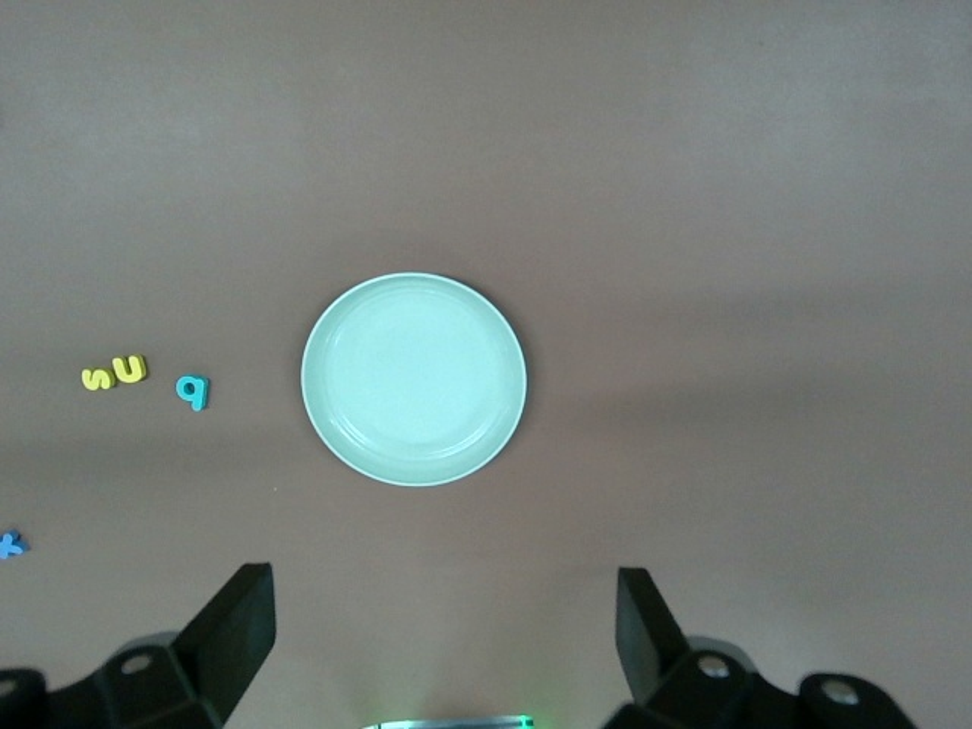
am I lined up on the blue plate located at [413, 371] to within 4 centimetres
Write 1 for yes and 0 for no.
0

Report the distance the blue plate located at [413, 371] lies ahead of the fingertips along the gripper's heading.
15 inches forward.

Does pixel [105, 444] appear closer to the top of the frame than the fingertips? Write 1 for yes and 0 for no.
1.

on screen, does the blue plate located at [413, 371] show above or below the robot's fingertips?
Above.

